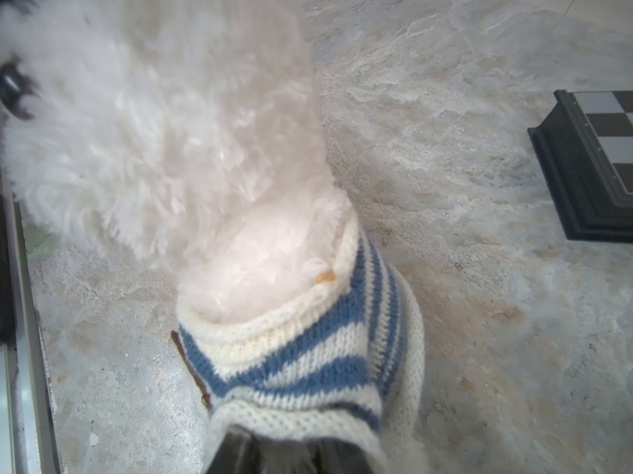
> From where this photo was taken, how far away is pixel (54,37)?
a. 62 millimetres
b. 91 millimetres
a.
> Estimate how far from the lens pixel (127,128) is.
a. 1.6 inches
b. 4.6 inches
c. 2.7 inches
c.
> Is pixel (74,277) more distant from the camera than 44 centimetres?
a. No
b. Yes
a.
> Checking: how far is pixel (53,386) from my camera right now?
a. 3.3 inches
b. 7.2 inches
b.
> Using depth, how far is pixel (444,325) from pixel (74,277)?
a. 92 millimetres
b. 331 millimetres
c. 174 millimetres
b.
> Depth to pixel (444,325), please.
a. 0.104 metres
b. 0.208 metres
b.
